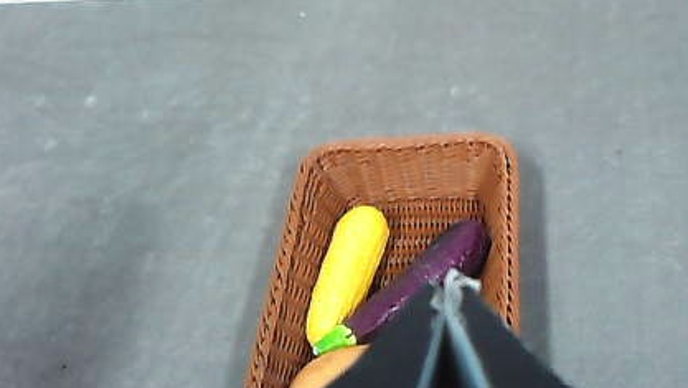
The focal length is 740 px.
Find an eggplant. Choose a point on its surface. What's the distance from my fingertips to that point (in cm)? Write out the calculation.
Where the fingertips would meet: pixel (452, 298), depth ≈ 13.4 cm
Eggplant: pixel (461, 248), depth ≈ 58.6 cm
Forward = object depth - fingertip depth = 58.6 - 13.4 = 45.2 cm
Right of the fingertips ≈ 0.6 cm
Down from the fingertips ≈ 4.8 cm
Straight-line distance = √(forward² + right² + down²) = √(45.2² + 0.6² + 4.8²) = 45.5 cm
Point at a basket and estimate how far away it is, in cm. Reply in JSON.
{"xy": [428, 182], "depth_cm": 66.7}
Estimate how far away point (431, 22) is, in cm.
86.2
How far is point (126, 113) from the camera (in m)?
0.803
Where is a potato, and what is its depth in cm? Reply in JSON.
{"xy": [302, 380], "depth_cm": 50.7}
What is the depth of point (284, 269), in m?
0.562
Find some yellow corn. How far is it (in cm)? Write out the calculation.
Pixel: (362, 231)
Edges: (320, 267), (369, 285)
Size in pixels = √((369 - 320)² + (285 - 267)²) = 52 px
Real size ≈ 4.1 cm
Distance from the camera = focal length × real size / size in pixels = 740 × 4.1 / 52 = 58.3 cm
